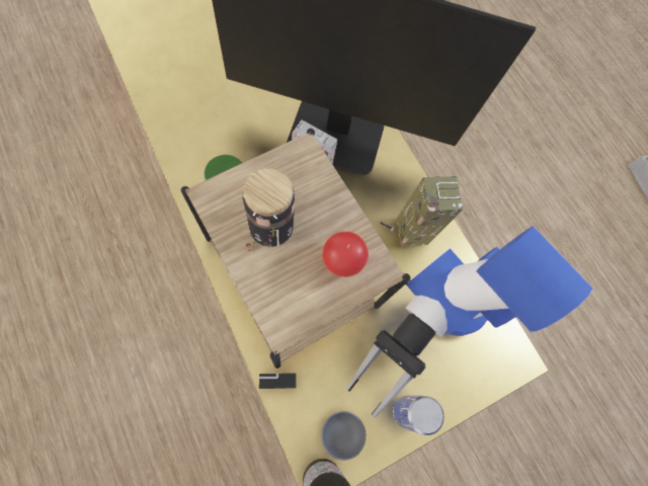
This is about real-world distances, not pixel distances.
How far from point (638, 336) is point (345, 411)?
1.543 metres

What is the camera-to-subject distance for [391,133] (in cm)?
109.5

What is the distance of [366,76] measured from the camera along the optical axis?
2.793ft

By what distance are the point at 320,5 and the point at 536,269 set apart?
1.786 ft

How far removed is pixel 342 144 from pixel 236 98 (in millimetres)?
294

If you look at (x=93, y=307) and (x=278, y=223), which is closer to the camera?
(x=278, y=223)

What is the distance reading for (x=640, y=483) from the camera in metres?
1.583

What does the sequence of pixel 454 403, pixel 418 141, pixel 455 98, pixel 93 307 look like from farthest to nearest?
pixel 418 141
pixel 93 307
pixel 454 403
pixel 455 98

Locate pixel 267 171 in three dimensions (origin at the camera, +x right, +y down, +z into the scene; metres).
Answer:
(-0.077, -0.098, 0.595)

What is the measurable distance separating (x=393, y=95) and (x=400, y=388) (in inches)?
22.22

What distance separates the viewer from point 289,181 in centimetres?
59.3

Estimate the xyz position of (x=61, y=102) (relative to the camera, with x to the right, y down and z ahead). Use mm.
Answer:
(-1145, -611, 1885)

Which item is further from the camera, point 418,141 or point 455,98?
point 418,141

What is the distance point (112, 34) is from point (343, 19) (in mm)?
709

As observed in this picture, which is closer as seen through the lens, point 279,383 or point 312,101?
point 279,383

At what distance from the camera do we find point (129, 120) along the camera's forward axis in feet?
6.182

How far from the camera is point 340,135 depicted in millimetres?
1069

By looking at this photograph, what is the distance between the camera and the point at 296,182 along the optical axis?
75.3 centimetres

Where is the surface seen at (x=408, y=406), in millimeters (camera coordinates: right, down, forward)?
(152, 294, 778)

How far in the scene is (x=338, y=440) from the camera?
850 millimetres

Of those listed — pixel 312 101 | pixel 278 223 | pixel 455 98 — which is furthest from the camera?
pixel 312 101

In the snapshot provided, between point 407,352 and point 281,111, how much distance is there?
67.8cm

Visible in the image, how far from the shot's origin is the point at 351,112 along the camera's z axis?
968 millimetres
